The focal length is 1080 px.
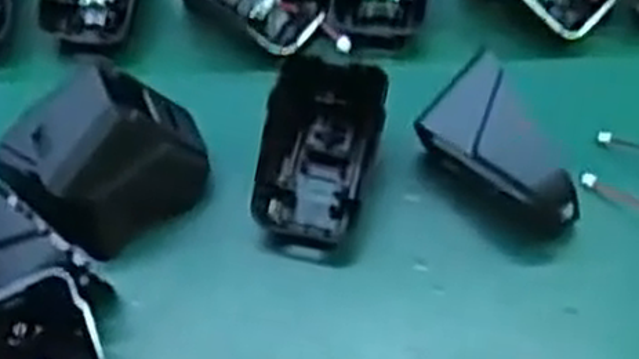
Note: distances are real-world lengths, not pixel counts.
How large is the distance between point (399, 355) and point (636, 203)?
4.40 inches

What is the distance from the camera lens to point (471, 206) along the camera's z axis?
0.433 metres

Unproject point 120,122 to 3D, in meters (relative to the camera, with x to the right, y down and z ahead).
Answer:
(-0.070, -0.020, 0.380)

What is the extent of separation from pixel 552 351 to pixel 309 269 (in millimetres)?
98

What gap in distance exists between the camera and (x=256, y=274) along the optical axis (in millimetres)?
424

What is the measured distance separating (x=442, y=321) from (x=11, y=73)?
22.3cm

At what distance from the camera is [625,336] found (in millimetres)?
403

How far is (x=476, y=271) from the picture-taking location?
0.420 metres

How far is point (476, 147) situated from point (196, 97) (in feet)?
0.450

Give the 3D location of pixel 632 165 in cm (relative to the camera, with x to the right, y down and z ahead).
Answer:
(12.5, -0.6, 43.0)

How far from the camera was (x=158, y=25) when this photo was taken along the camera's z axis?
493 mm

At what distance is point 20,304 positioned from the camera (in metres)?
0.371

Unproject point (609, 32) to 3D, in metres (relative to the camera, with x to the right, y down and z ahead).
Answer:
(0.130, -0.066, 0.478)

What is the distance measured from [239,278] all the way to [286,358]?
39 mm

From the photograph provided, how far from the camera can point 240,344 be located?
40.6 centimetres

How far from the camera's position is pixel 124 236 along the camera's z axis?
42.2 cm

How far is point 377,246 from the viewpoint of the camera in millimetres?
428
